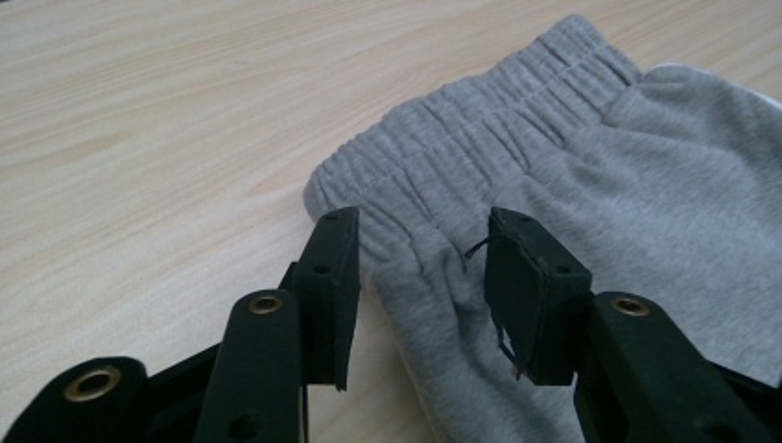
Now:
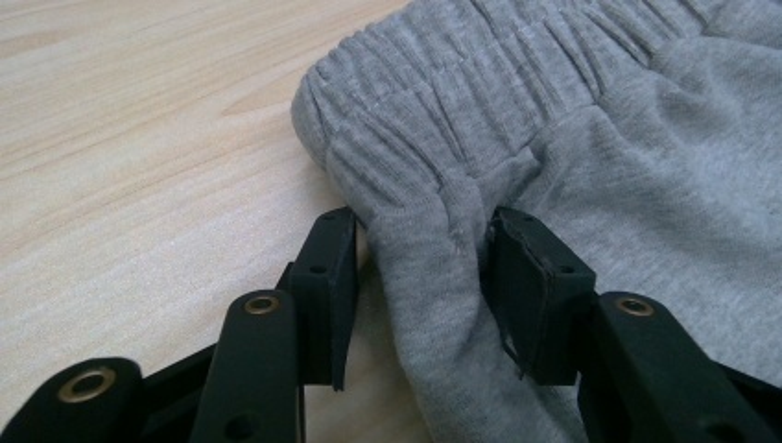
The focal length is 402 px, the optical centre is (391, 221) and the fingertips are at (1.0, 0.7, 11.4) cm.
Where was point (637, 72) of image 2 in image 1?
[553, 151]
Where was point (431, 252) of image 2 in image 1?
[409, 291]
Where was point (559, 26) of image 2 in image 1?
[493, 123]
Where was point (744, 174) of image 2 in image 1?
[647, 221]
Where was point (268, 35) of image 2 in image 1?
[279, 128]
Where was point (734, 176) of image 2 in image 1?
[640, 222]
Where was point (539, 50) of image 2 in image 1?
[480, 139]
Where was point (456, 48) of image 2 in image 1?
[420, 142]
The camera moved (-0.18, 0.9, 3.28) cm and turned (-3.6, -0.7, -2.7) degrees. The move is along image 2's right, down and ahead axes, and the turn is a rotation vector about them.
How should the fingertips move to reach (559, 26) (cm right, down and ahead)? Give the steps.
In image 1: (493, 123)
Lens distortion: small
With the camera's turn undone = (493, 123) rotated by (3.6, 0.7, 2.7) degrees = (505, 101)
Disparity in y = 101 − 26 = 75 px
Pixels from centre = 101 − 221 = -120 px
Depth = (focal length × move down − pixels from centre × move ahead) / disparity = (402 × 0.9 − (-120) × 3.28) / 75 = (361.8 − (-393.6)) / 75 = 755.4 / 75 = 10.1 cm
Right of the camera = (x − centre x) × depth / focal length = (559 − 391) × 10.1 / 402 = 4.2 cm
Down from the camera = (y − centre y) × depth / focal length = (26 − 221) × 10.1 / 402 = -4.9 cm
From the fingertips = (right, down, depth) − fingertips = (4.2, -4.9, 10.1) − (1.0, 0.7, 11.4) = (3.2, -5.6, -1.3) cm
Between the fingers? no
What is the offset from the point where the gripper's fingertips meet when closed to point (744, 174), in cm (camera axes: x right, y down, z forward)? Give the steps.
In image 1: (647, 221)
Lens distortion: small
With the camera's turn undone = (647, 221) rotated by (3.6, 0.7, 2.7) degrees = (655, 208)
Disparity in x = 655 − 744 = -89 px
Pixels from centre = 655 − 391 = 264 px
Depth = (focal length × move right − pixels from centre × move ahead) / disparity = (402 × (-0.18) − 264 × 3.28) / (-89) = (-72.36 − 865.92) / (-89) = -938.28 / (-89) = 10.5 cm
Right of the camera = (x − centre x) × depth / focal length = (744 − 391) × 10.5 / 402 = 9.2 cm
Down from the camera = (y − centre y) × depth / focal length = (174 − 221) × 10.5 / 402 = -1.2 cm
From the fingertips = (right, down, depth) − fingertips = (9.2, -1.2, 10.5) − (1.0, 0.7, 11.4) = (8.2, -1.9, -0.9) cm
Between the fingers? no
